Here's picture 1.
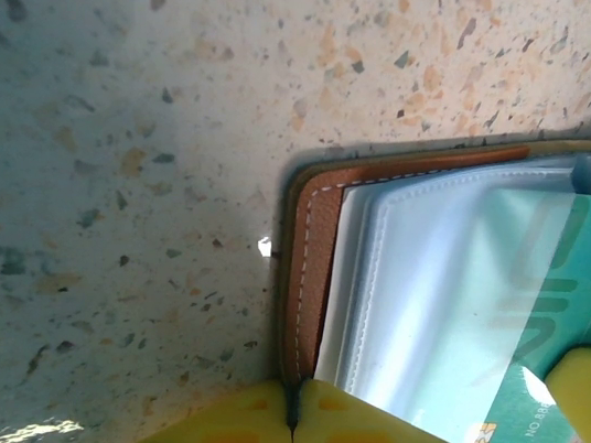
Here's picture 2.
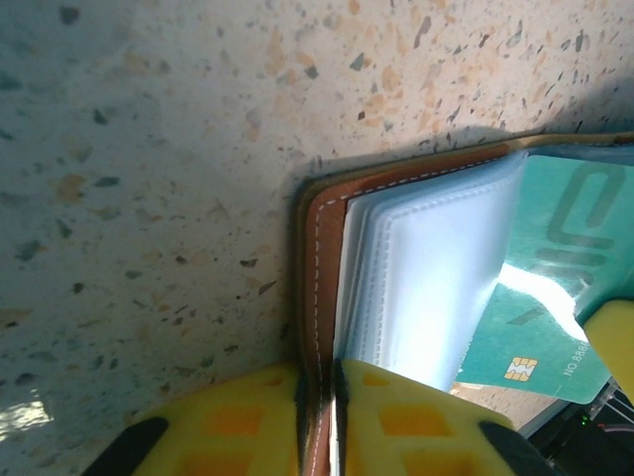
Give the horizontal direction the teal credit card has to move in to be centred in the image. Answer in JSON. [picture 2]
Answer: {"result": "left"}
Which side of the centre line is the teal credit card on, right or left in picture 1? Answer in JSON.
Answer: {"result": "right"}
